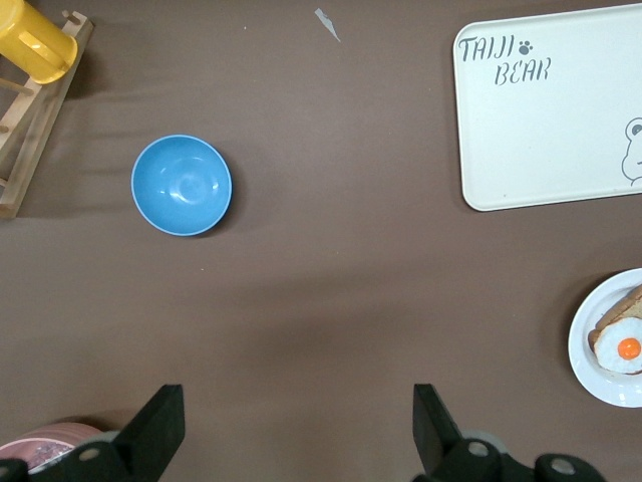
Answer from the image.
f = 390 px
### Tell me the distance from the viewpoint to pixel column 546, row 102. Answer in m. Number only.
0.563

### Is the gap between the camera and pixel column 254, row 84 smaller than 0.23 m? (Y/N)
N

### How far away from the viewer does pixel column 509, row 160 sit, in m? Number only.
0.572

### Tell me the distance from the viewpoint to pixel column 355, row 42. Answer in m. Number only.
0.549

### Is the separation between pixel column 192, row 416 and the camera under 0.4 m? (Y/N)
N

### how far is it pixel column 546, row 102 to pixel column 254, row 84
Answer in m. Number only.
0.425

### the depth at pixel column 387, row 247, in m? Number only.
0.586

### How long would a straight line from pixel column 387, row 247 to pixel column 509, row 160 be, in m? Number only.
0.221

